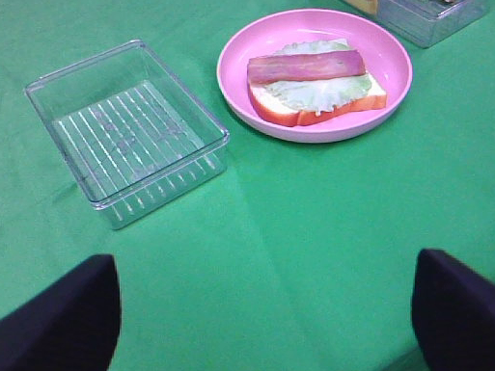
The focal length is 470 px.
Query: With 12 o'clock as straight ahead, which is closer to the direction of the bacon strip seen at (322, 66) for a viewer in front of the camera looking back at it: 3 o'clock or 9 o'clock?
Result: 9 o'clock
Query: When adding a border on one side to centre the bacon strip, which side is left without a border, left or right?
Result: left
